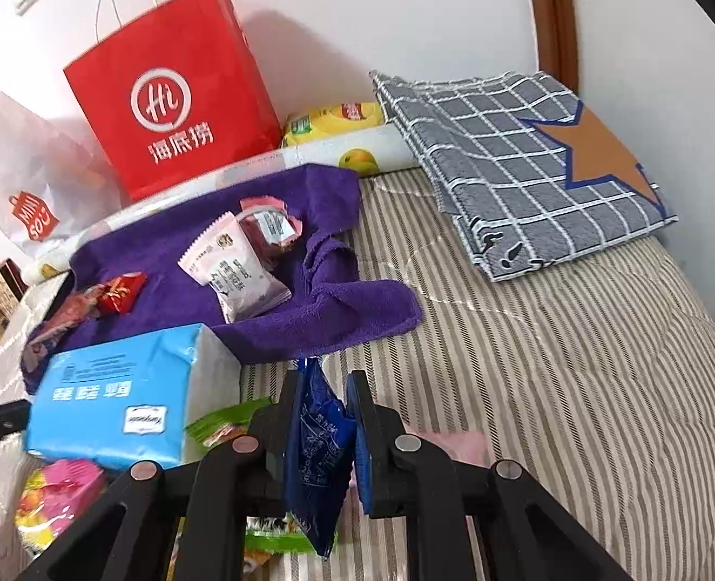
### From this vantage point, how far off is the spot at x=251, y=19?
13.3 in

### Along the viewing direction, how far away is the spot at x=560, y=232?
8.6 in

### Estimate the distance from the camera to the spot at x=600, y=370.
6.6 in

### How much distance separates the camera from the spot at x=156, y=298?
10.9 in

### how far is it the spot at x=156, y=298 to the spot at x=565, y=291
14.0 in

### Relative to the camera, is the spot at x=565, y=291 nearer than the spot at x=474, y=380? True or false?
false

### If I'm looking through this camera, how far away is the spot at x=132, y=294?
10.9 in

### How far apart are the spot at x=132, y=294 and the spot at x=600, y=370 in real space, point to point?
15.7 in

